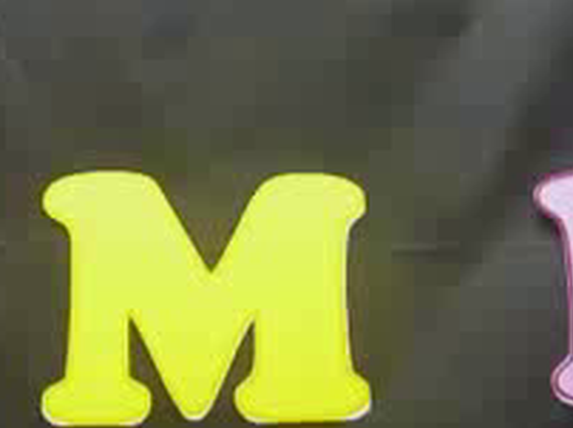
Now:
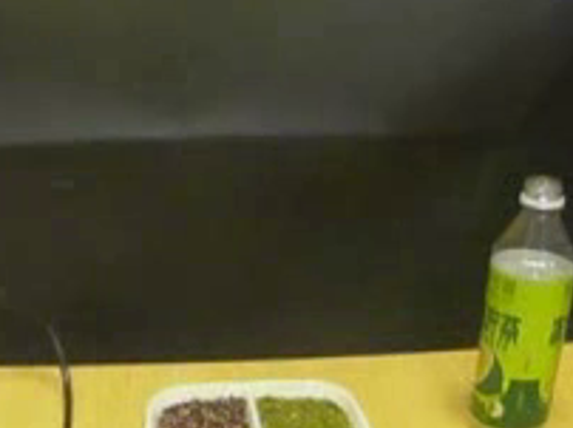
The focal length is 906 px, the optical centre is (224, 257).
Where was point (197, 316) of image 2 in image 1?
out of view
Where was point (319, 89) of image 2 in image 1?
out of view
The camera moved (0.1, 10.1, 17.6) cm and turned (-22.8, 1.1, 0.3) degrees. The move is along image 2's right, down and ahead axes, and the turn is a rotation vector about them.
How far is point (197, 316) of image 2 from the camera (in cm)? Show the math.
Same point in image 1: out of view, so can't triangulate
Estimated depth: about 79.6 cm
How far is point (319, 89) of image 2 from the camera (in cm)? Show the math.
Same point in image 1: out of view, so can't triangulate
Estimated depth: about 75.7 cm
